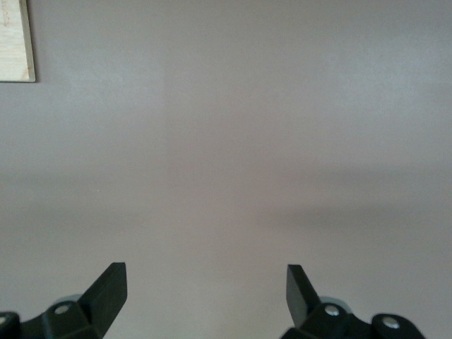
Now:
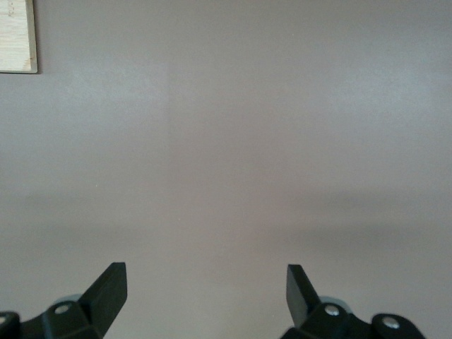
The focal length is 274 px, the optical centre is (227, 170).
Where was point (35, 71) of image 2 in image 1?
[33, 80]
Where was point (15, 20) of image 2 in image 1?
[11, 29]
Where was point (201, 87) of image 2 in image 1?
[197, 93]
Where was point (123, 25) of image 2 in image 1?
[118, 33]
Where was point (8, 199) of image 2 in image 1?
[14, 204]
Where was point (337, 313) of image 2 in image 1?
on the gripper
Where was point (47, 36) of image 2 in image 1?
[43, 45]
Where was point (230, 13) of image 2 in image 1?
[224, 19]
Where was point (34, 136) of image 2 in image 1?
[36, 143]
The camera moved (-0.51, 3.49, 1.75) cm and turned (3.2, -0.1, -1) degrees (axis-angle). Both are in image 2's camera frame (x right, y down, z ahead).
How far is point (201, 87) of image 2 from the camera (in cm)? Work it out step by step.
Same point in image 1: (197, 93)
Lens distortion: small
Corrected for the turn = (197, 93) rotated by (-3.2, 0.1, 1) degrees = (199, 109)
Shift in y = 109 - 87 = 22 px
Pixels from centre = 109 - 170 = -61 px
Depth = (focal length * move down - pixels from centre * move ahead) / shift = (274 * 3.49 - (-61) * 1.75) / 22 = (956.26 - (-106.75)) / 22 = 1063.01 / 22 = 48.3 cm
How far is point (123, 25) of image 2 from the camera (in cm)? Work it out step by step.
Same point in image 1: (118, 33)
Lens distortion: small
Corrected for the turn = (118, 33) rotated by (-3.2, 0.1, 1) degrees = (124, 50)
Shift in y = 50 - 25 = 25 px
Pixels from centre = 50 - 170 = -120 px
Depth = (focal length * move down - pixels from centre * move ahead) / shift = (274 * 3.49 - (-120) * 1.75) / 25 = (956.26 - (-210)) / 25 = 1166.26 / 25 = 46.7 cm
